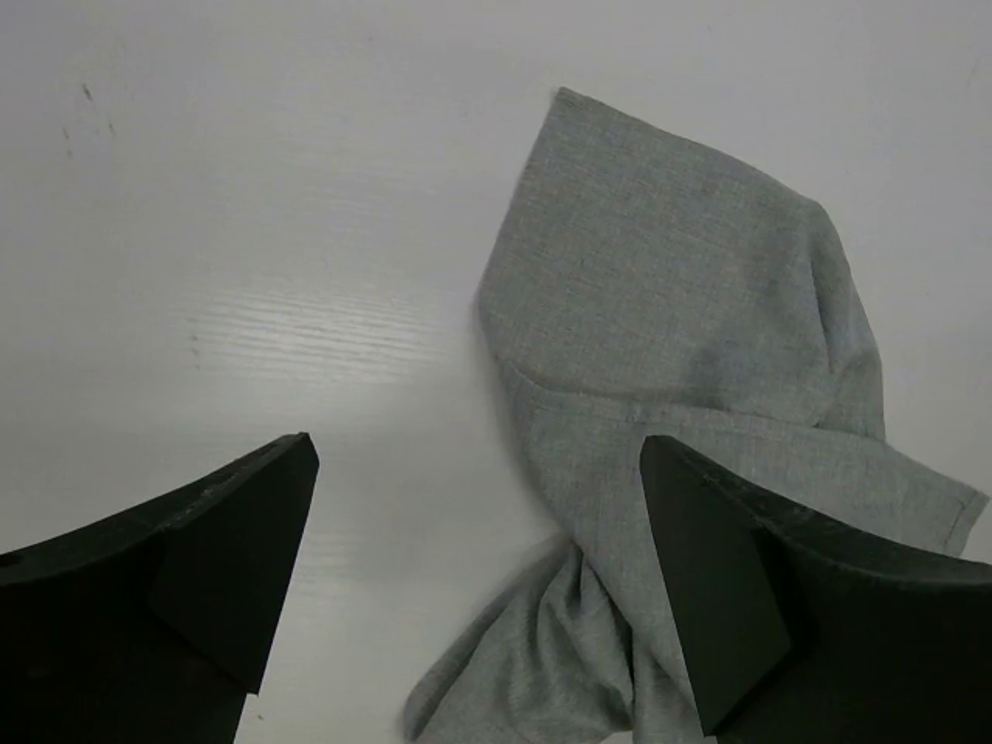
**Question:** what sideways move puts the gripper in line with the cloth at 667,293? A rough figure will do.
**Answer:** Right: 4 inches.

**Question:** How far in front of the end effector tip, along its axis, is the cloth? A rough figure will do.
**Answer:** Approximately 6 inches.

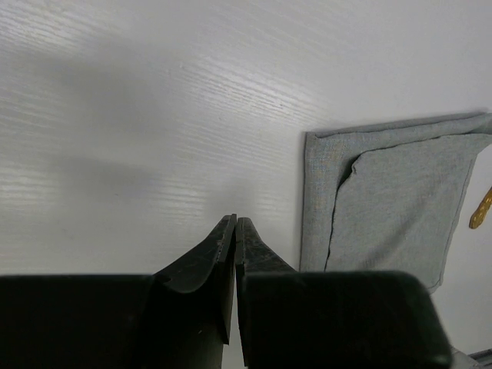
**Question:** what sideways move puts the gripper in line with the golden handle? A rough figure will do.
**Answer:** Right: 13 inches.

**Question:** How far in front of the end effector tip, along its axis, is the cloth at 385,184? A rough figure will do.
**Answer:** Approximately 4 inches.

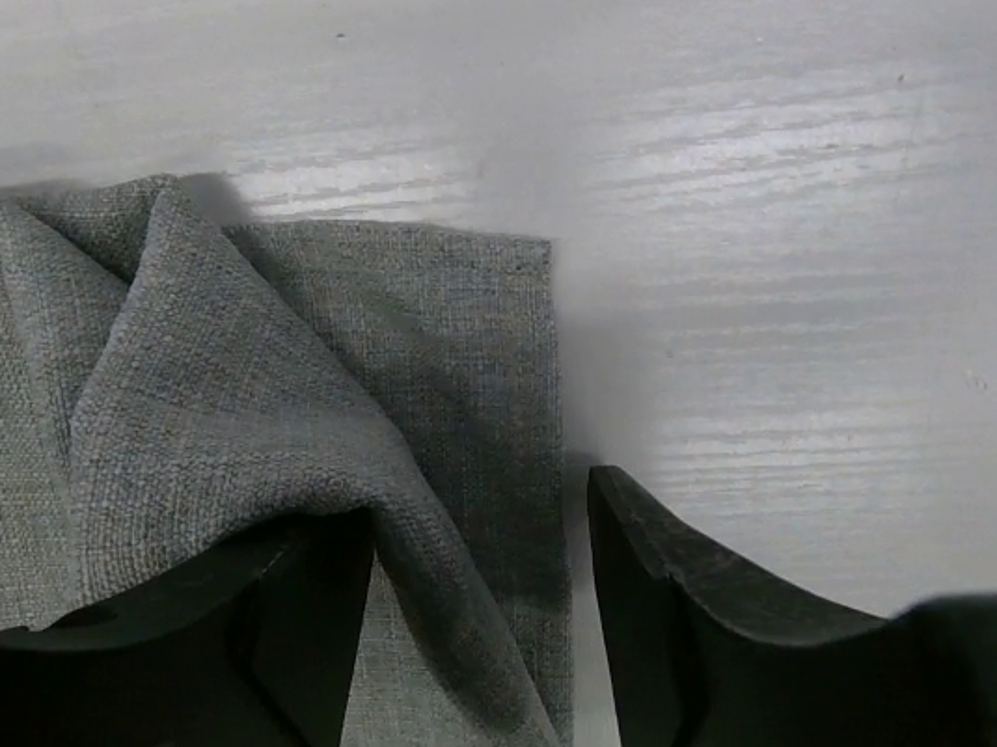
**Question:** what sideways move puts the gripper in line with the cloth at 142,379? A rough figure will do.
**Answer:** Left: 2 inches.

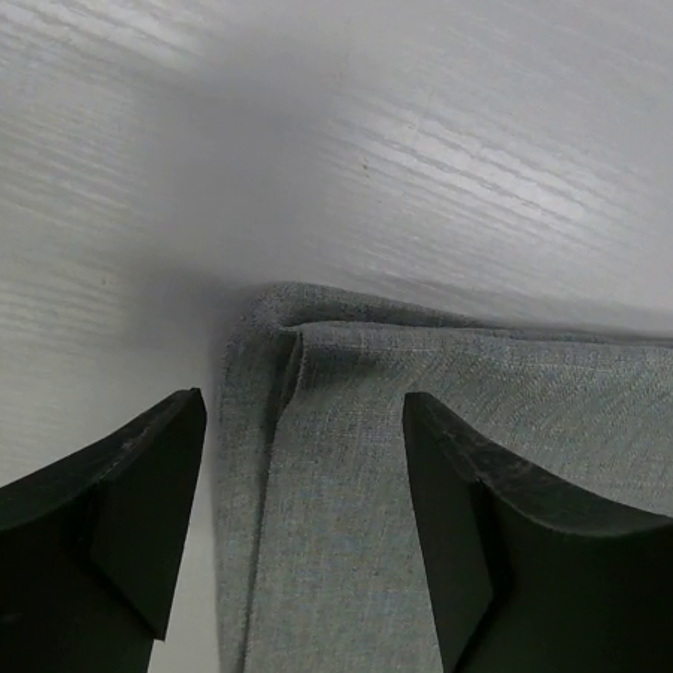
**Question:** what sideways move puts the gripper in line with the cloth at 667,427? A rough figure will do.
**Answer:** Right: 5 inches.

